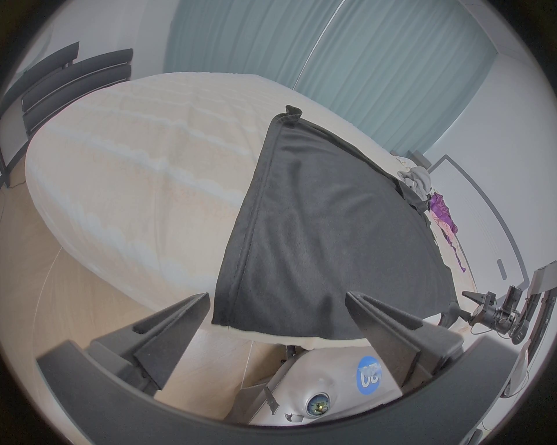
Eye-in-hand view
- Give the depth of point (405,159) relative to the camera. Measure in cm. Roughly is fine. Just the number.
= 112
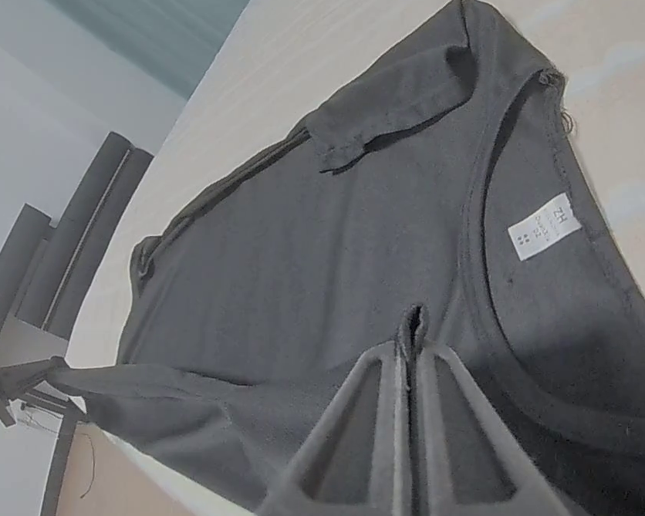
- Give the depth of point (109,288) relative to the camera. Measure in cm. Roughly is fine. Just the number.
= 81
